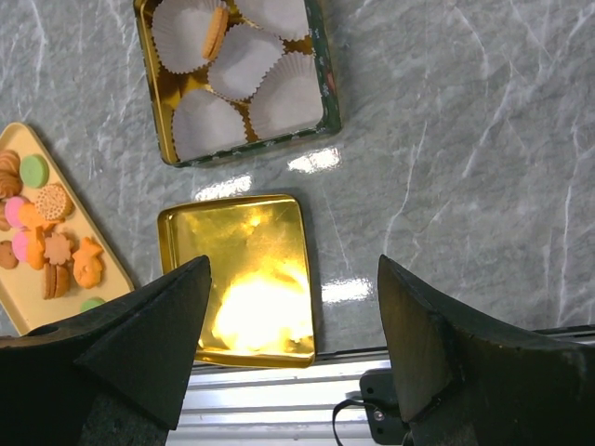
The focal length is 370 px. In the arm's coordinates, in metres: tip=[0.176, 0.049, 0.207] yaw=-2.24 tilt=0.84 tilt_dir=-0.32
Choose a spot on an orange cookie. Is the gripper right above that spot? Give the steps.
Orange cookie: pixel (87, 268)
Going straight down, the gripper lands at: (379, 219)
Offset right in the image: about -0.355 m
Offset up in the image: about -0.073 m
Image right, in the arm's axes = (cos(yaw), sin(yaw)) = (cos(-2.24), sin(-2.24)) = (-0.620, -0.784)
Image up, in the arm's axes = (-sin(yaw), cos(yaw)) = (0.784, -0.620)
Move = offset right * image right + offset up * image up = -0.355 * (-0.620, -0.784) + (-0.073) * (0.784, -0.620) = (0.163, 0.324) m
New position = tip + move = (0.176, 0.049) + (0.163, 0.324) = (0.339, 0.373) m
Length of the move = sqrt(0.163^2 + 0.324^2) = 0.363 m
Lined up (within 0.02 m)? 0.363 >= 0.02, so no
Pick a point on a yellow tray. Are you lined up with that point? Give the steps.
Yellow tray: pixel (257, 325)
Going straight down, the gripper lands at: (379, 219)
Offset right in the image: about -0.127 m
Offset up in the image: about -0.118 m
Image right, in the arm's axes = (cos(yaw), sin(yaw)) = (cos(-2.24), sin(-2.24)) = (-0.620, -0.784)
Image up, in the arm's axes = (-sin(yaw), cos(yaw)) = (0.784, -0.620)
Move = offset right * image right + offset up * image up = -0.127 * (-0.620, -0.784) + (-0.118) * (0.784, -0.620) = (-0.014, 0.173) m
New position = tip + move = (0.176, 0.049) + (-0.014, 0.173) = (0.162, 0.222) m
Length of the move = sqrt((-0.014)^2 + 0.173^2) = 0.174 m
Lined up (within 0.02 m)? 0.174 >= 0.02, so no
